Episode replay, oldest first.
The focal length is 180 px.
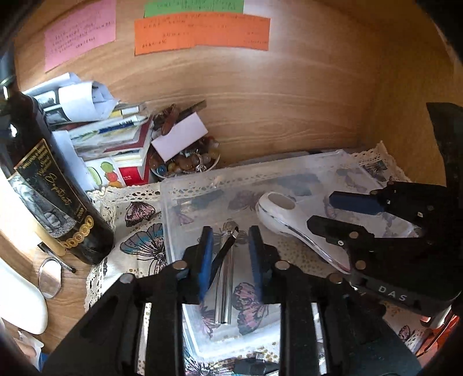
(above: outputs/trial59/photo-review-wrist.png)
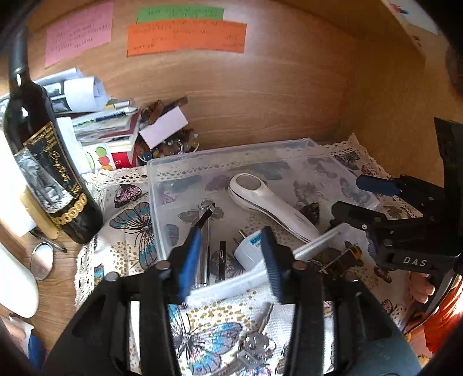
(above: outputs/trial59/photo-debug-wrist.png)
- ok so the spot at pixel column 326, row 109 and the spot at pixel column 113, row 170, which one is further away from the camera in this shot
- The spot at pixel column 326, row 109.
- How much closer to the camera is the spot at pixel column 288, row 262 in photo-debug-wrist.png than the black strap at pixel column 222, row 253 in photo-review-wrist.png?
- 9.4cm.
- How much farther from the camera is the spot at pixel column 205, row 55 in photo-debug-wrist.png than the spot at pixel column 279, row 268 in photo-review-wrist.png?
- 16.7cm.
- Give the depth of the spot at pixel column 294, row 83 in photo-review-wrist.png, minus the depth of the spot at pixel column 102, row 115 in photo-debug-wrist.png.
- 10.3cm.
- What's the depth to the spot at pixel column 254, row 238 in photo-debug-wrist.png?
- 16.7cm.
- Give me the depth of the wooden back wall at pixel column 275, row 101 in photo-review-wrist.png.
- 28.9cm.
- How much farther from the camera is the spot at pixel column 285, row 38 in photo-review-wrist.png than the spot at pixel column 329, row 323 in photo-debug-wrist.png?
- 7.9cm.
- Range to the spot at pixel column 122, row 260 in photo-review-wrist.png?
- 16.5cm.
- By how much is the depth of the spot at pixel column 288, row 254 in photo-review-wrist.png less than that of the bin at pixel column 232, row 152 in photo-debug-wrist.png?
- 4.0cm.
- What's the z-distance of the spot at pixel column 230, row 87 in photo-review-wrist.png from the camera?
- 25.5cm.
